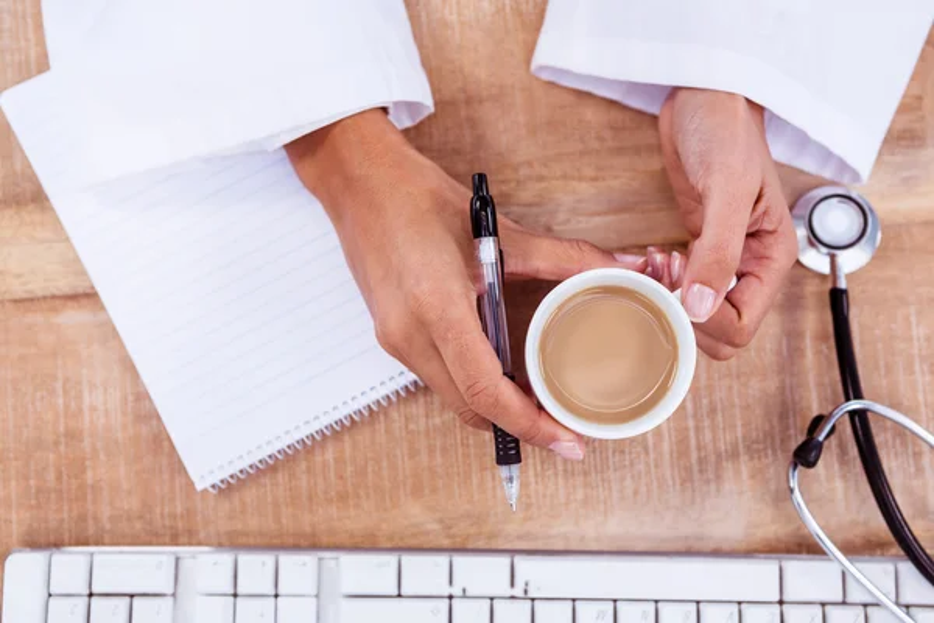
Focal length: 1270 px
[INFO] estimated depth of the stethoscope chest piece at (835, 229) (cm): 59.8
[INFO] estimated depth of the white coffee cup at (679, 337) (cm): 52.4
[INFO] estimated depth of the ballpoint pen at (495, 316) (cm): 55.3
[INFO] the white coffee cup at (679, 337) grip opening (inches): 2.8
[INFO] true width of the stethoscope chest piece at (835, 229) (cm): 4.3
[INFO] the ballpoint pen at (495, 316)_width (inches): 0.4
